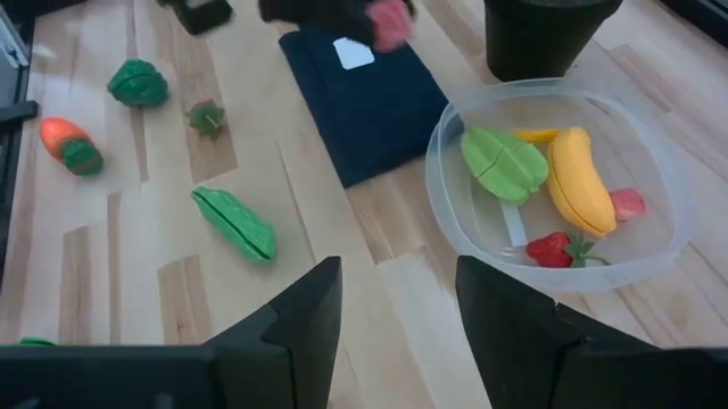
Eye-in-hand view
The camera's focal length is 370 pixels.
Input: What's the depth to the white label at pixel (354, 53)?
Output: 409 millimeters.
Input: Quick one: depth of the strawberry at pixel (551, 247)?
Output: 263 millimeters.
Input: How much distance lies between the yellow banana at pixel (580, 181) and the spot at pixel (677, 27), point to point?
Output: 263 millimeters.
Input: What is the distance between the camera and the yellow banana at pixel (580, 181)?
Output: 279 millimeters.
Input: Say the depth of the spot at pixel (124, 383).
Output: 36 millimeters.
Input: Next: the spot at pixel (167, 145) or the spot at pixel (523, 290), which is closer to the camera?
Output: The spot at pixel (523, 290).
